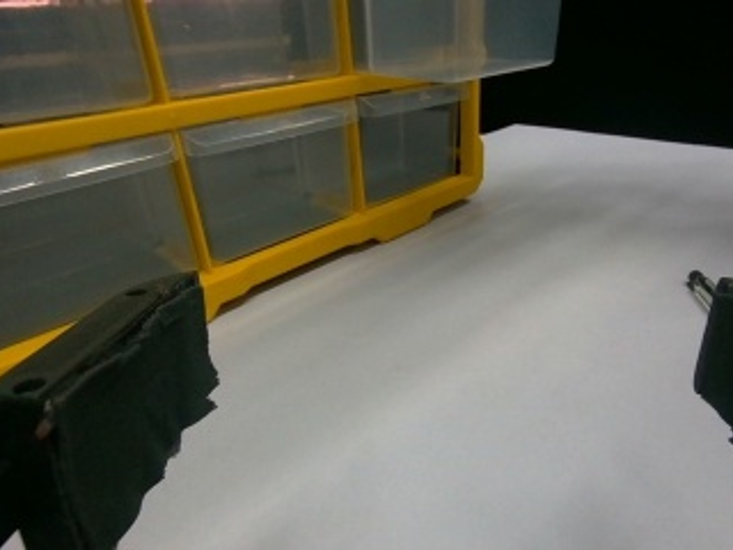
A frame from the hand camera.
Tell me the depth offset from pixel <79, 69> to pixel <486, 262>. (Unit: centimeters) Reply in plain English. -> by 10.6 centimetres
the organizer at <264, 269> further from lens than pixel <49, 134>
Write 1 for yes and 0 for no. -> 1
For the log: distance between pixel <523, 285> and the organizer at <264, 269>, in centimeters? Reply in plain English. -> Approximately 16.2 centimetres.
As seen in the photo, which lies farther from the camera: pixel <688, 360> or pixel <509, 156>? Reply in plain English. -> Pixel <509, 156>.
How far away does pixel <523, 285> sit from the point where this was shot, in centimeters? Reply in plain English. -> Estimated at 30.5 centimetres.
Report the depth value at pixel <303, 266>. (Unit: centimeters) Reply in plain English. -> Somewhere near 35.3 centimetres.
